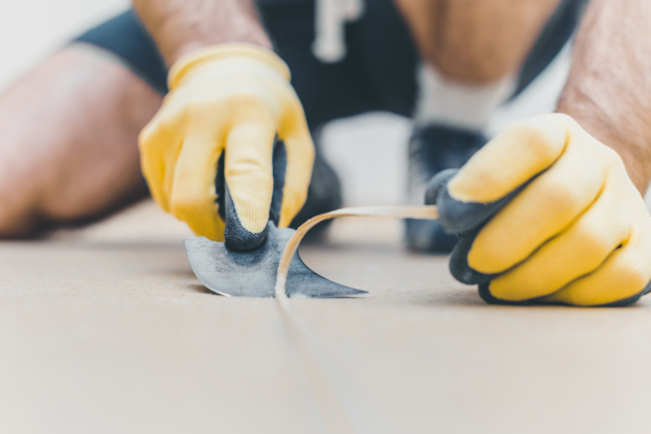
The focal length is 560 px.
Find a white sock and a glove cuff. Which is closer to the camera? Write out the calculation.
White sock: pixel (457, 100), depth ≈ 61.7 cm
Glove cuff: pixel (222, 53), depth ≈ 41.9 cm
Compare the depths: 41.9 < 61.7
Answer: glove cuff
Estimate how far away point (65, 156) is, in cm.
60.1
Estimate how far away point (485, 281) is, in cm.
27.8
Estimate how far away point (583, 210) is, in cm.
26.8
